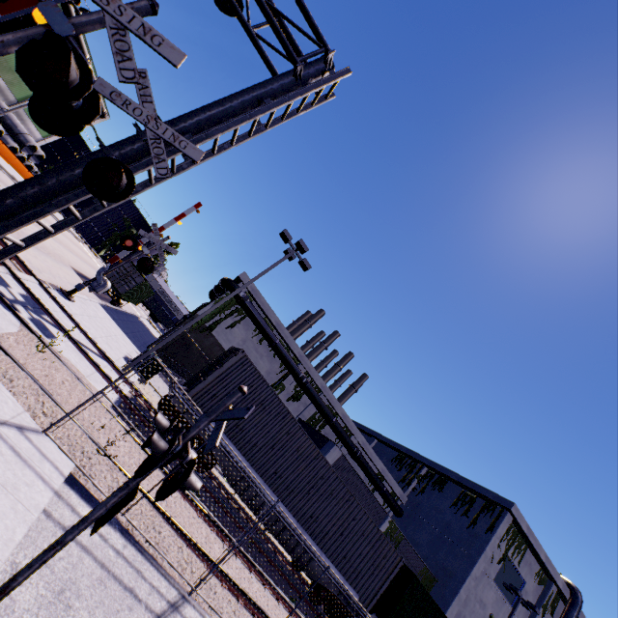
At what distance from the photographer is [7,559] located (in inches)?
139

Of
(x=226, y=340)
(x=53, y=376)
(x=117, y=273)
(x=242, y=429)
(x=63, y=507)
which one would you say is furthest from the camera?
(x=226, y=340)

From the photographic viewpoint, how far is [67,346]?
9.29m

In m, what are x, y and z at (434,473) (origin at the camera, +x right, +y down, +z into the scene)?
(14.51, 19.10, 35.84)

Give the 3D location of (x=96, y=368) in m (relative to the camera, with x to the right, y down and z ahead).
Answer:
(-6.99, 1.95, 10.14)

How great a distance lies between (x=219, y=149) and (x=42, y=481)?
653 centimetres

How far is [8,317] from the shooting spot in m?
7.18

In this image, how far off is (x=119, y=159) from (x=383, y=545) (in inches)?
671

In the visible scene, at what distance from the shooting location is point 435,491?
34031 millimetres

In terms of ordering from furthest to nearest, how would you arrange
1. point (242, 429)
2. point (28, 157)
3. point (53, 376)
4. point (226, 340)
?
1. point (28, 157)
2. point (226, 340)
3. point (242, 429)
4. point (53, 376)

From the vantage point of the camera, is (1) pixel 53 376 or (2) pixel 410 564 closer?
(1) pixel 53 376

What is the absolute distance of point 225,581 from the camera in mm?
7164

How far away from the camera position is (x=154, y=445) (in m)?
2.56

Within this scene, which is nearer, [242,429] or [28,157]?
[242,429]

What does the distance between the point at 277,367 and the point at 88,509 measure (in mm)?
25805

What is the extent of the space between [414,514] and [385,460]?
9041 mm

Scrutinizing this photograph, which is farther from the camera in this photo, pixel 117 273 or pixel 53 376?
pixel 117 273

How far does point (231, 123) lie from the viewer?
5.89 metres

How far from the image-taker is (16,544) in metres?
3.42

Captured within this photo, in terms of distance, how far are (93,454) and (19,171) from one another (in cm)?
4468

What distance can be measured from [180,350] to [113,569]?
24.2m

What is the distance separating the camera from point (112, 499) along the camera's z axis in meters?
2.76

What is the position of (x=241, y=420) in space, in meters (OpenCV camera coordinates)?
(-2.55, 4.24, 11.76)
